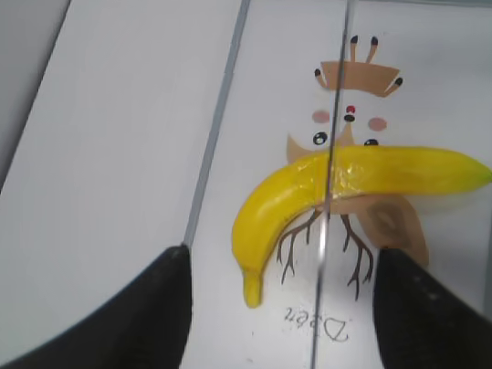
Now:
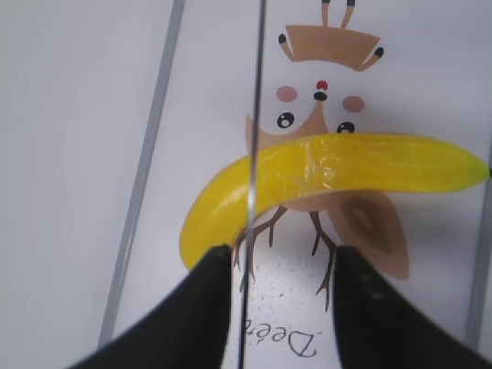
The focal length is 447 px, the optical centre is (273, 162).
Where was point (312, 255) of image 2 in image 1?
[343, 251]
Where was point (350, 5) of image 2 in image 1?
[374, 44]
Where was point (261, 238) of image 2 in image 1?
[300, 237]
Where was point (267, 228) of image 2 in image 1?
[305, 228]
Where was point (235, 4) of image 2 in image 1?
[279, 46]
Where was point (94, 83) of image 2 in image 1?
[165, 111]
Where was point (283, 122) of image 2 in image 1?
[318, 140]
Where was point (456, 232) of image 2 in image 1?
[469, 232]
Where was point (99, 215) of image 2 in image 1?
[166, 218]
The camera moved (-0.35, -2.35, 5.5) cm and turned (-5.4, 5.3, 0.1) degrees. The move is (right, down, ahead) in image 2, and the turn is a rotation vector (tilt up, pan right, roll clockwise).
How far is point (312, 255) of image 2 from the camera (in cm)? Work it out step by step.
Match in image 1: (343, 251)
Lens distortion: small
Corrected for the turn = (343, 251) rotated by (5.4, -5.3, -0.1) degrees = (301, 207)
Shift in y = 207 - 255 = -48 px
Pixels from centre = 207 - 162 = 45 px
Depth = (focal length × move down - pixels from centre × move ahead) / shift = (447 × (-2.35) - 45 × 5.5) / (-48) = (-1050.45 - 247.5) / (-48) = -1297.95 / (-48) = 27.0 cm
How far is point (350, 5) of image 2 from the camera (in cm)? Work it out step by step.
Match in image 1: (374, 44)
Lens distortion: small
Corrected for the turn = (374, 44) rotated by (5.4, -5.3, -0.1) degrees = (333, 0)
Shift in x = 333 - 350 = -17 px
Pixels from centre = 333 - 273 = 60 px
Depth = (focal length × move right - pixels from centre × move ahead) / shift = (447 × (-0.35) - 60 × 5.5) / (-17) = (-156.45 - 330) / (-17) = -486.45 / (-17) = 28.6 cm
